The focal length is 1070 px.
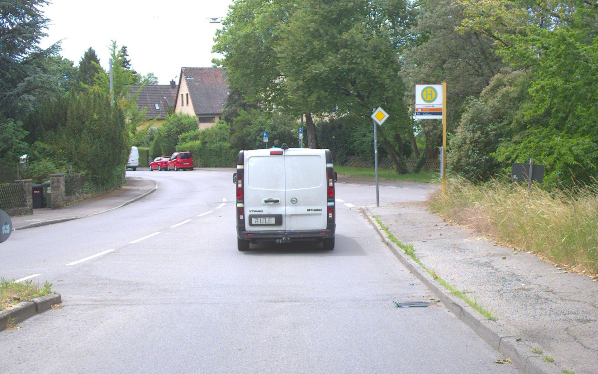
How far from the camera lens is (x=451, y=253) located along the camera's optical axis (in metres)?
17.2

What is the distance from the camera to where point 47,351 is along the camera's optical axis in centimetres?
919

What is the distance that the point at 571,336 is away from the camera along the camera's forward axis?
8805 millimetres

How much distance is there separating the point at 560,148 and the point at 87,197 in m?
25.7

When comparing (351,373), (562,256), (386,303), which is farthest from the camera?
(562,256)

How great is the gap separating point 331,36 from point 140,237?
3498 centimetres

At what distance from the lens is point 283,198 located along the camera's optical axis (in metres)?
18.9

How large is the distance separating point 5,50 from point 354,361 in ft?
133

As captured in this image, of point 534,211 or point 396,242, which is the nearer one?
point 534,211

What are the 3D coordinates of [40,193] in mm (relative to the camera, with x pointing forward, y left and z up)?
(36884, 8886, -335)

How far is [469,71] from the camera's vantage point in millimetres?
32104

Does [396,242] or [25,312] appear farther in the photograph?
[396,242]

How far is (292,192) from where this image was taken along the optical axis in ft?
61.9

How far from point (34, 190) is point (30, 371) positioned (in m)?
28.9

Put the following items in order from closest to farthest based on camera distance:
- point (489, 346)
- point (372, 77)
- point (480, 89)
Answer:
point (489, 346) → point (480, 89) → point (372, 77)

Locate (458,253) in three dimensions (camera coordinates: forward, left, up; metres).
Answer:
(17.15, -2.60, -1.13)

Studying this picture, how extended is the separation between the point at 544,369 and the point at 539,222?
31.1ft

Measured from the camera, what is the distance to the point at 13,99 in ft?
150

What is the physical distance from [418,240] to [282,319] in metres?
9.86

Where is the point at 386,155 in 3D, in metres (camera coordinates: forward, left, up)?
(70.32, -5.91, 1.85)

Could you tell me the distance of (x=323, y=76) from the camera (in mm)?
57624

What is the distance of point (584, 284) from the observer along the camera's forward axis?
40.0 feet

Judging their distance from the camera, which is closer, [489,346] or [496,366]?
[496,366]
